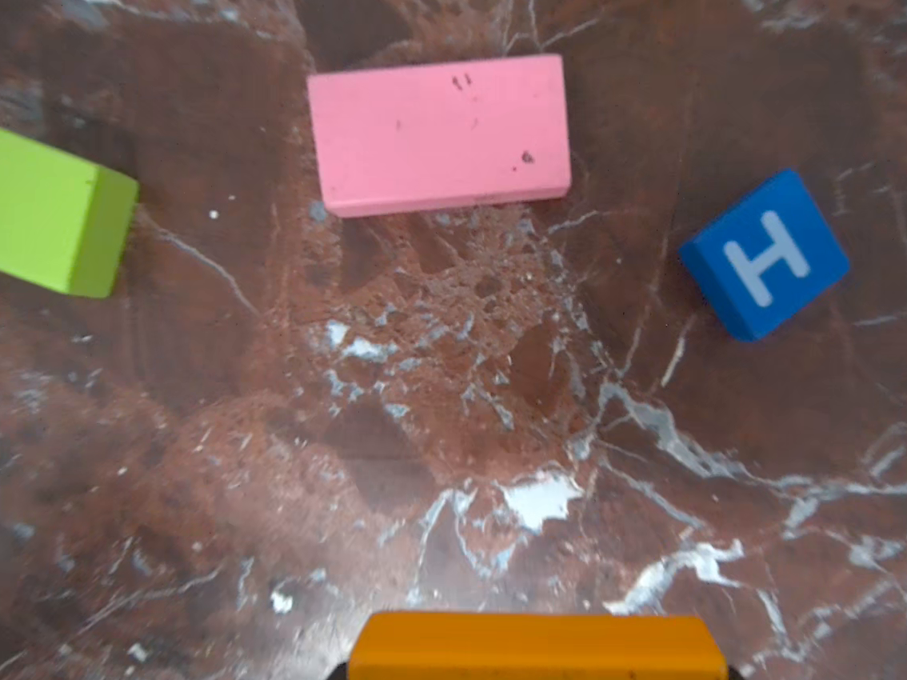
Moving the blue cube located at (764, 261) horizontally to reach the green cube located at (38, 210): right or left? Left.
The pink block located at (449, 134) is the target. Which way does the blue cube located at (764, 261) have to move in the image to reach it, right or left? Left.
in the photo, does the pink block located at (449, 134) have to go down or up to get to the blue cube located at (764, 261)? Down.
